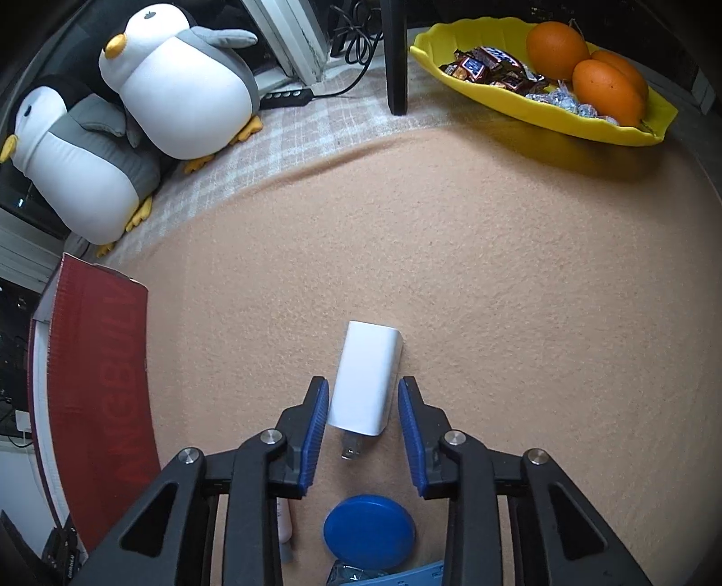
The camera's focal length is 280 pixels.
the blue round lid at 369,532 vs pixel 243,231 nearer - The blue round lid at 369,532.
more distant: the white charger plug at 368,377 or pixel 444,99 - Pixel 444,99.
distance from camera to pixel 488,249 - 14.8 cm.
